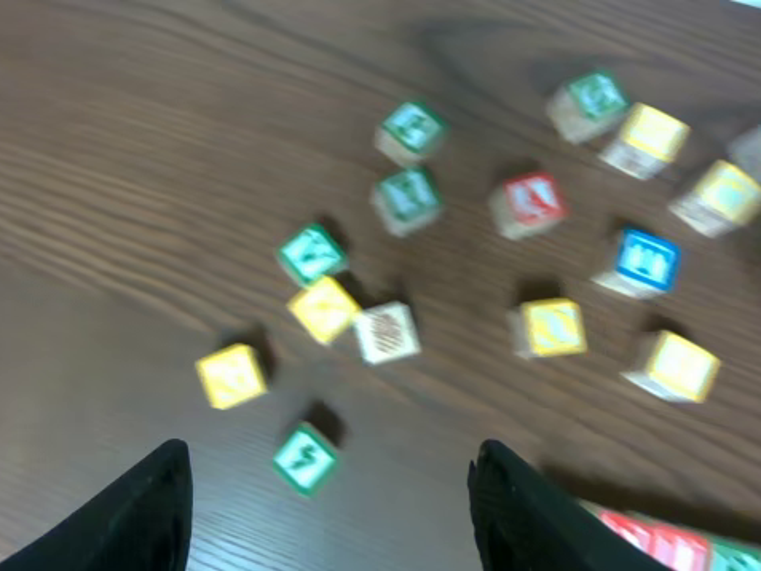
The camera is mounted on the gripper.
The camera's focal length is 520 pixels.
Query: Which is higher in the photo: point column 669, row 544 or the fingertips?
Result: In the photo, the fingertips appear higher than point column 669, row 544.
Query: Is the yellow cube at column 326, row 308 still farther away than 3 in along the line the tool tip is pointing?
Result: Yep.
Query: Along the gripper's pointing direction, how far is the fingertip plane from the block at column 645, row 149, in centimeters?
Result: Around 26.0 cm forward.
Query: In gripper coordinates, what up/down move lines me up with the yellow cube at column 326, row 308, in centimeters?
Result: For the arm to point straight at the yellow cube at column 326, row 308, its up/down shift in the gripper's own frame is 7.5 cm down.
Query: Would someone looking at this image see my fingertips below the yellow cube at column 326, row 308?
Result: Yep.
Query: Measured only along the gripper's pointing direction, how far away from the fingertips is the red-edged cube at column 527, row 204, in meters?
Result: Roughly 0.239 m ahead of the tips.
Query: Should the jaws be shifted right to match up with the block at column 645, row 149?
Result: Yep.
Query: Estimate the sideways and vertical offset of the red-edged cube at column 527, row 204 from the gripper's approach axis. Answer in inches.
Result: It's 4.9 in to the right and 0.9 in down in the gripper's frame.
